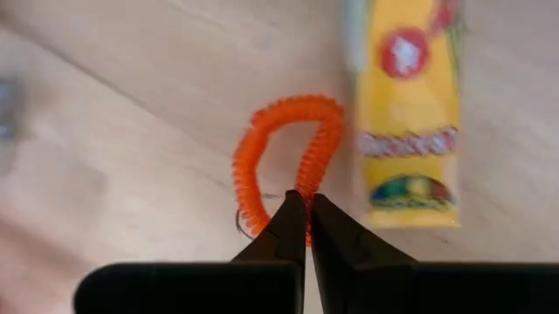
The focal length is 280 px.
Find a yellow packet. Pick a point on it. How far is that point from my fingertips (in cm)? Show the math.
Where the fingertips would meet: at (308, 208), depth ≈ 11.0 cm
Yellow packet: at (408, 113), depth ≈ 8.7 cm
Forward = object depth - fingertip depth = 8.7 - 11.0 = -2.3 cm
Right of the fingertips ≈ 2.9 cm
Down from the fingertips ≈ -3.3 cm
Straight-line distance = sqrt(forward^2 + right^2 + down^2) = sqrt((-2.3)^2 + 2.9^2 + (-3.3)^2) = 5.0 cm
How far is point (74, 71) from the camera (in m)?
0.135
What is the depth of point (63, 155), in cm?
15.3
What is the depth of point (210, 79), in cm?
12.0
